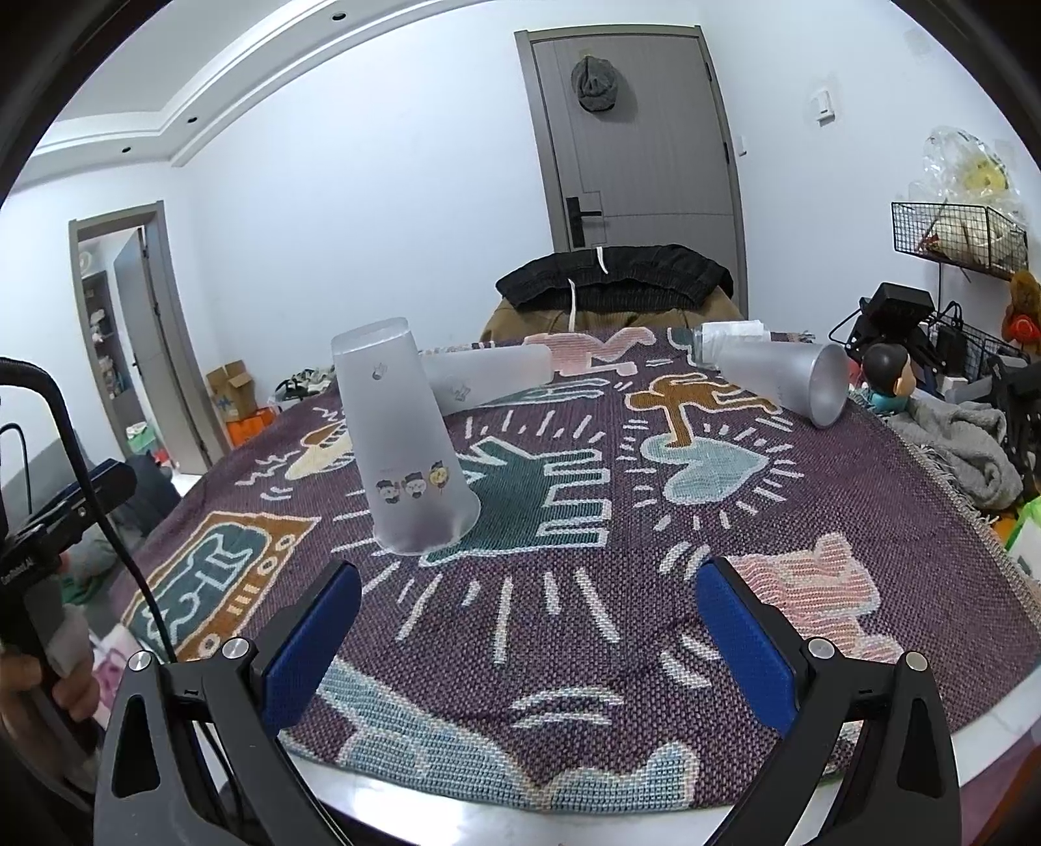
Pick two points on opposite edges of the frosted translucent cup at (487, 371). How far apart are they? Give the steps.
Physical size ≈ 6.6 cm
Endpoints: (485, 348), (491, 402)
Apparent size = sqrt((491 - 485)^2 + (402 - 348)^2) = 54 px
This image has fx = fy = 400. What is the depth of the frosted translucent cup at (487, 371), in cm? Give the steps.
Distance from the camera = focal length * physical size / apparent size = 400 * 6.6 / 54 = 48.9 cm
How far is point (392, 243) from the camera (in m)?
1.72
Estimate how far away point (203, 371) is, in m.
2.10
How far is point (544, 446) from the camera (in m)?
0.38
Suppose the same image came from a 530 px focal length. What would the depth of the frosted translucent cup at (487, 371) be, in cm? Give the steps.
Distance from the camera = focal length * physical size / apparent size = 530 * 6.6 / 54 = 64.8 cm
